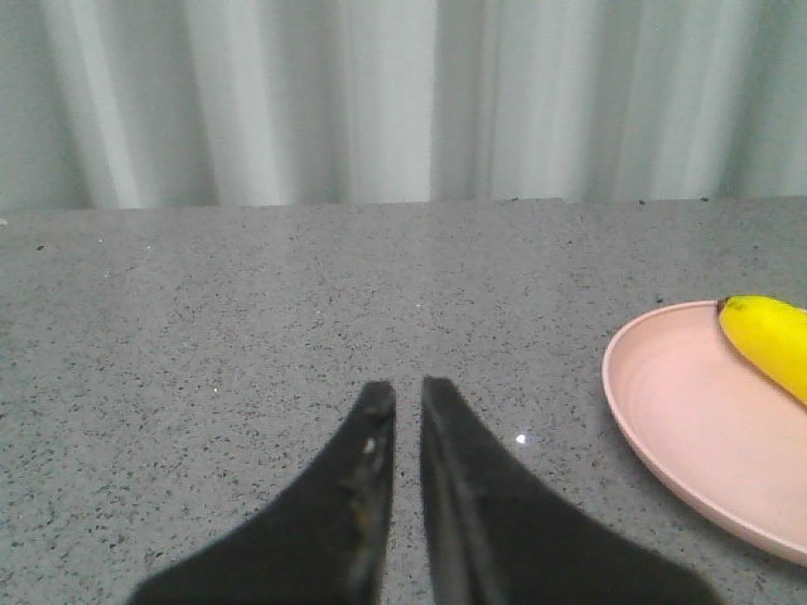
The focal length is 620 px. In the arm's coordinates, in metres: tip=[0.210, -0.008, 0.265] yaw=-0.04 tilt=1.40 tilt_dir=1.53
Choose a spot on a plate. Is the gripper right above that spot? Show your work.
Plate: at (710, 425)
Spot straight below the gripper: (402, 454)
Error right in the picture ≈ 0.175 m
Error up in the picture ≈ 0.171 m
Picture right, in the arm's axes = (cos(yaw), sin(yaw)) = (cos(-0.04), sin(-0.04)) = (0.999, -0.040)
Picture up, in the arm's axes = (-sin(yaw), cos(yaw)) = (0.040, 0.999)
Move = error right × picture right + error up × picture up = 0.175 × (0.999, -0.040) + 0.171 × (0.040, 0.999) = (0.182, 0.164) m
Goal = tip + move = (0.210, -0.008) + (0.182, 0.164) = (0.392, 0.156) m
Distance to move = √(0.182² + 0.164²) = 0.245 m
Lined up (within 0.02 m)? 0.245 ≥ 0.02, so no
